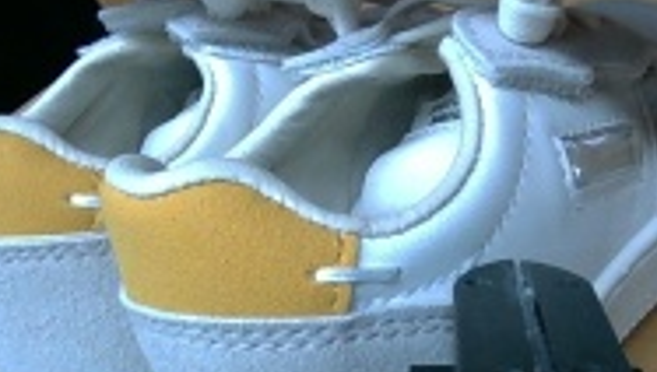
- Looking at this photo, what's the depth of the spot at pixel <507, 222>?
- The spot at pixel <507, 222> is at a depth of 11.4 centimeters.
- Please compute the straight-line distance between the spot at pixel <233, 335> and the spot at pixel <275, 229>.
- The spot at pixel <233, 335> and the spot at pixel <275, 229> are 2.1 centimeters apart.
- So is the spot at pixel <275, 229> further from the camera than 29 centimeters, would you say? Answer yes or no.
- no
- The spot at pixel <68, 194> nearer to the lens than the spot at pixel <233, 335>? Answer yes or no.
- no
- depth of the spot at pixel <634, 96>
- The spot at pixel <634, 96> sits 13.7 centimeters from the camera.
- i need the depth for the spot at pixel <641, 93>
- From the viewpoint of this photo, the spot at pixel <641, 93> is 13.9 centimeters away.
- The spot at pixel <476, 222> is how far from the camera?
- By my estimate, the spot at pixel <476, 222> is 11.1 centimeters from the camera.
